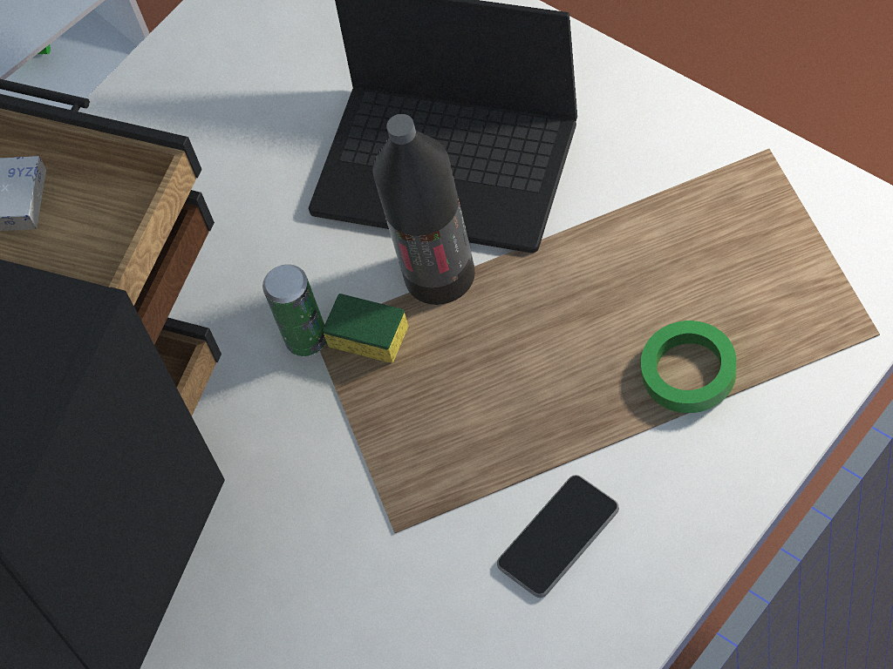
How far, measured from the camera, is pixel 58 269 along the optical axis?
7.005 feet

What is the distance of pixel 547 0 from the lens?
11.715 feet

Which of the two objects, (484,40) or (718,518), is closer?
(718,518)

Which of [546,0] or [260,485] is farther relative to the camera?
[546,0]

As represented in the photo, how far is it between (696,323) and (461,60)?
0.46 meters

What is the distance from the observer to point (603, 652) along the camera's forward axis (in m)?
2.21

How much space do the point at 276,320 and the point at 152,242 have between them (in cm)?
31.1

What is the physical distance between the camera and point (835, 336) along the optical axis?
2362mm

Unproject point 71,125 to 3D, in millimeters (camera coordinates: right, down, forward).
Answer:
(-402, -224, 2167)

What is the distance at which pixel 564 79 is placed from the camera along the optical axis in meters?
2.50

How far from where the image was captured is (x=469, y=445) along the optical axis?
2.35 meters

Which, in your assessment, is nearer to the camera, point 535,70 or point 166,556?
point 166,556

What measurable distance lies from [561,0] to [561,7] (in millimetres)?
16

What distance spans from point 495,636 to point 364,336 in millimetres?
402

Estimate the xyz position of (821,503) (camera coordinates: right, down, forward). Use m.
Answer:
(0.319, 0.144, 1.720)

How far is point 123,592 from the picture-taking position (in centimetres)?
218.1

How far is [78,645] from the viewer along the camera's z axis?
210.6 centimetres
